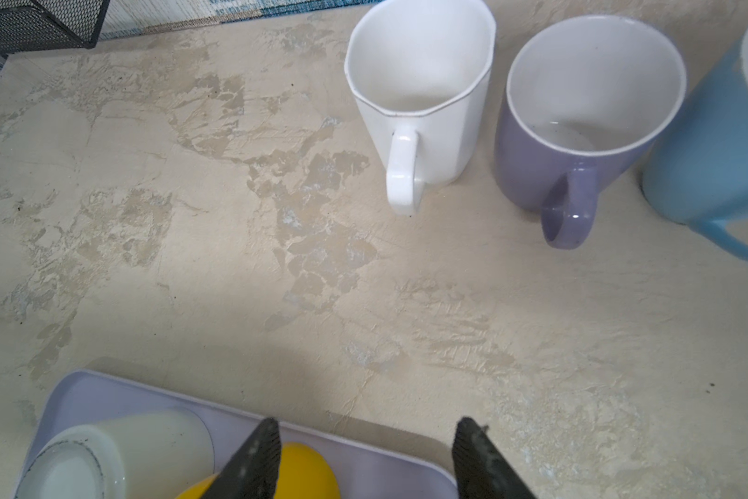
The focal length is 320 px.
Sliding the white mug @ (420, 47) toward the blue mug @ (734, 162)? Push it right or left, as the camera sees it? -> Right
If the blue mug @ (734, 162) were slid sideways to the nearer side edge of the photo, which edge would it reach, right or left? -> Right
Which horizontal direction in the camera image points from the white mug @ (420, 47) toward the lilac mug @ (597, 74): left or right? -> Right
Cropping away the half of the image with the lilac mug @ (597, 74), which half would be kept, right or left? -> Left
